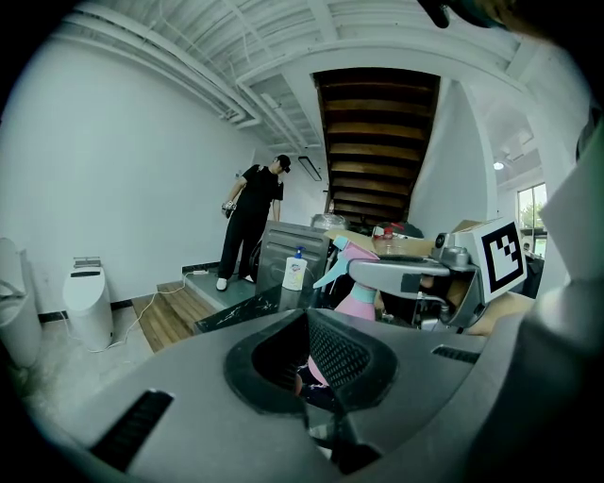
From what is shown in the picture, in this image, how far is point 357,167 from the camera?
71.25 inches

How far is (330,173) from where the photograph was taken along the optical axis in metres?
1.999

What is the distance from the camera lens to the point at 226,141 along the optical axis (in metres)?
1.658

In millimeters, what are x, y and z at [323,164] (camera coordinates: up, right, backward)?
(1871, 508, -3254)

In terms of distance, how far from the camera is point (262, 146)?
233.3cm

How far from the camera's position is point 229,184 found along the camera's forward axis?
76.76 inches

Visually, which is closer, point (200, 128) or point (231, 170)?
point (200, 128)

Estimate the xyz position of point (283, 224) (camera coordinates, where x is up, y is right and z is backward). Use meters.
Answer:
(0.107, -0.132, -0.982)

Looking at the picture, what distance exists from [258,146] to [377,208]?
94.82 inches

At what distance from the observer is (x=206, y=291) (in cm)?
134.6

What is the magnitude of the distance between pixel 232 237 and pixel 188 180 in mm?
910

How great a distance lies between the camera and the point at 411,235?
1.197m

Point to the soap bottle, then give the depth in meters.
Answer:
(294,270), 0.606 meters

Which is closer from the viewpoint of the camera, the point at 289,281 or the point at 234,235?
the point at 289,281

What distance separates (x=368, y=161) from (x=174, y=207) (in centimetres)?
254.5

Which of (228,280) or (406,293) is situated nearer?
(406,293)

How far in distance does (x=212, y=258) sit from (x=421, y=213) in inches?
120.65

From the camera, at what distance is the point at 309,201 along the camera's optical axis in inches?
180.35
